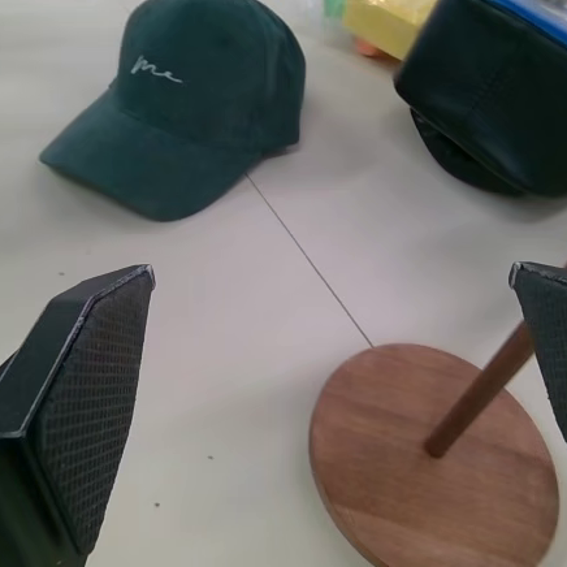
Quick check: width of the cap? In meters, please.
0.153 metres.
